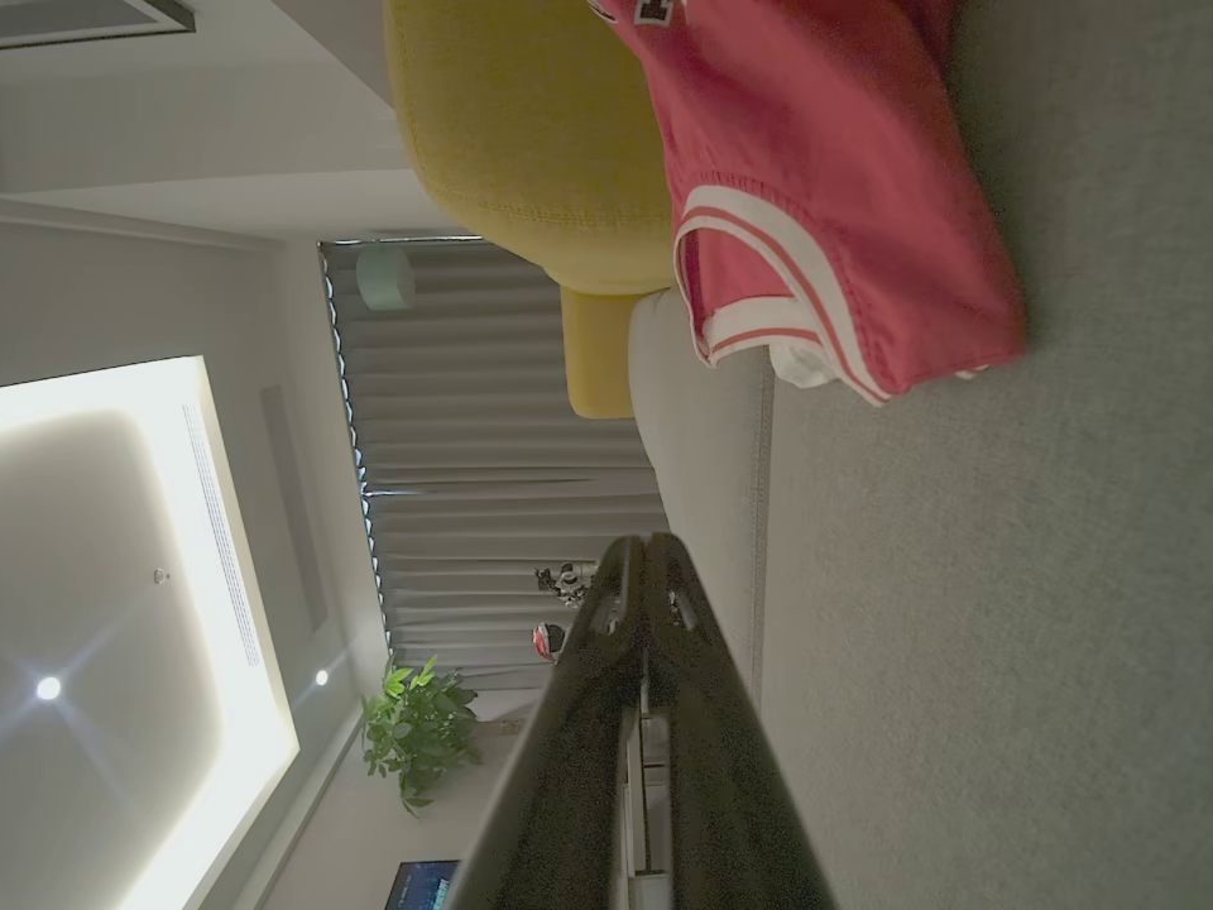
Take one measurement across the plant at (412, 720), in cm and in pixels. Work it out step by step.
True size ≈ 61.4 cm
Edges: (382, 686), (452, 767)
Apparent size = √((452 - 382)² + (767 - 686)²) = 107 px
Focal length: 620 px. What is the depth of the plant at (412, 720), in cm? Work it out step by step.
Distance from the camera = focal length × true size / apparent size = 620 × 61.4 / 107 = 355.8 cm
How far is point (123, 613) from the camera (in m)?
2.388
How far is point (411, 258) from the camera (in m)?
3.627
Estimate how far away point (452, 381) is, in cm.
386.3
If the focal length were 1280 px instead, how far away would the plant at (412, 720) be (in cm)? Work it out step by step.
Distance from the camera = focal length × true size / apparent size = 1280 × 61.4 / 107 = 734.5 cm
